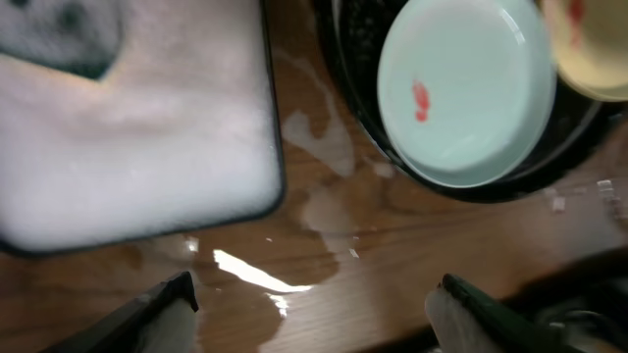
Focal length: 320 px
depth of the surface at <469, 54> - 296 millimeters
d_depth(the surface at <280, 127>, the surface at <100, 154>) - 64 millimeters
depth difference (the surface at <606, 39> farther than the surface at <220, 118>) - 108 millimeters
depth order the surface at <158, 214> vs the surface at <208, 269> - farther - the surface at <208, 269>
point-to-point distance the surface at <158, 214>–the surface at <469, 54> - 297 millimeters
